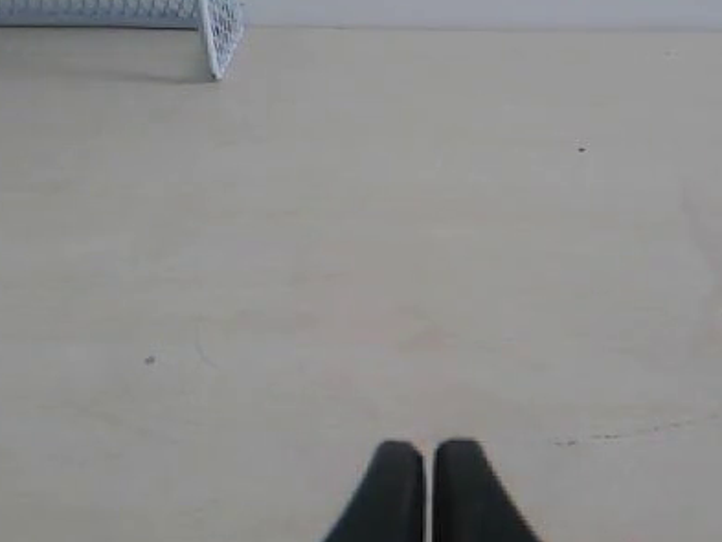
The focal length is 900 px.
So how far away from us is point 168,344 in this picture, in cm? It's about 40.6 cm away.
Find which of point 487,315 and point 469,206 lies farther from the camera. The more distant is point 469,206.
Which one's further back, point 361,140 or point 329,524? I'd go with point 361,140.
